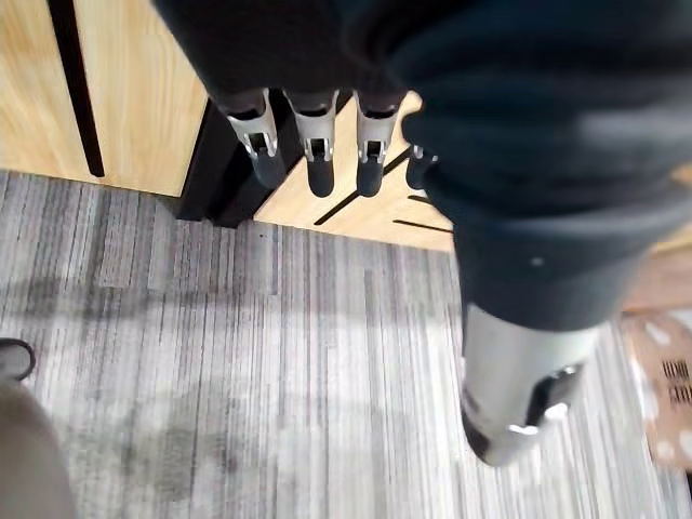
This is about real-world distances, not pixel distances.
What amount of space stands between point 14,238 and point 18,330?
149 mm

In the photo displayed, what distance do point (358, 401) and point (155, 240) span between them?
543 mm

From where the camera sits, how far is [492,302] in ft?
0.239

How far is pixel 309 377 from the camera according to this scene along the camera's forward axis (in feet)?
2.322

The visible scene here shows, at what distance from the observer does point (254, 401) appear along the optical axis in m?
0.642

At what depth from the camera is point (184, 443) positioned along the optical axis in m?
0.572

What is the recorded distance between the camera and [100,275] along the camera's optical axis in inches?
22.51

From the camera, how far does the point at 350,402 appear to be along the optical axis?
0.739 metres

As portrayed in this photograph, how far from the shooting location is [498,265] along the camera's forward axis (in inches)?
2.59

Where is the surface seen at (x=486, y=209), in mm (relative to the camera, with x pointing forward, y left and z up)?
(62, -25, 11)

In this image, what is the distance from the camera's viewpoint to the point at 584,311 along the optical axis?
6.6 cm

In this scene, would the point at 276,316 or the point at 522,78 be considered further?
the point at 276,316

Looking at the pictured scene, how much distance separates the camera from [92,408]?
1.713 ft

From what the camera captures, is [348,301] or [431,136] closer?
[431,136]

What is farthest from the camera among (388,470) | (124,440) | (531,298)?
(388,470)

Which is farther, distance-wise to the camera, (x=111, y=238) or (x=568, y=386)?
(x=111, y=238)

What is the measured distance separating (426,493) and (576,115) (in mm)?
920

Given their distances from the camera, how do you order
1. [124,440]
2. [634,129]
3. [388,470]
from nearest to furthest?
[634,129] → [124,440] → [388,470]

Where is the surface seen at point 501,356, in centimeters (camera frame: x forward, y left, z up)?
(8.1, -3.6, -2.2)

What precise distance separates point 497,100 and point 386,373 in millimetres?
795

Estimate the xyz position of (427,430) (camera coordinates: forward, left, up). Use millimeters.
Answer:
(804, -177, -400)

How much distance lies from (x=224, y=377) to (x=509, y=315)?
0.655 m

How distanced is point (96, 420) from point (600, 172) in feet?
2.305
